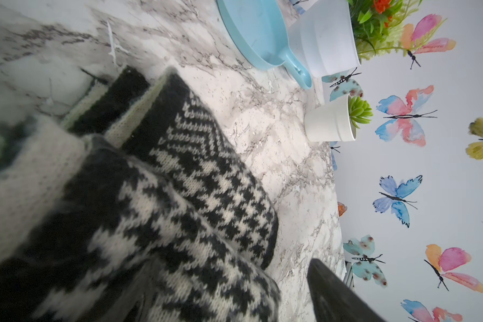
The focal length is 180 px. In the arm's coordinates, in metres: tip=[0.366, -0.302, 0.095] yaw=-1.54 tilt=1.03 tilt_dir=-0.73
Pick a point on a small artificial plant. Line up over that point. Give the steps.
Small artificial plant: pixel (360, 111)
Where the gripper would land: (228, 266)
Offset right in the picture ~ 0.341 m
Offset up in the picture ~ 0.197 m
Picture right, in the arm's axes = (cos(yaw), sin(yaw)) = (cos(-1.54), sin(-1.54)) = (0.031, -1.000)
Picture up, in the arm's axes = (-sin(yaw), cos(yaw)) = (1.000, 0.031)
Move = offset right * picture right + offset up * picture up = 0.341 * (0.031, -1.000) + 0.197 * (1.000, 0.031) = (0.208, -0.335) m
Goal = tip + move = (0.366, -0.302) + (0.208, -0.335) = (0.574, -0.637) m
Length of the move = sqrt(0.208**2 + (-0.335)**2) = 0.394 m
Lined up already (within 0.02 m)? 0.394 >= 0.02, so no
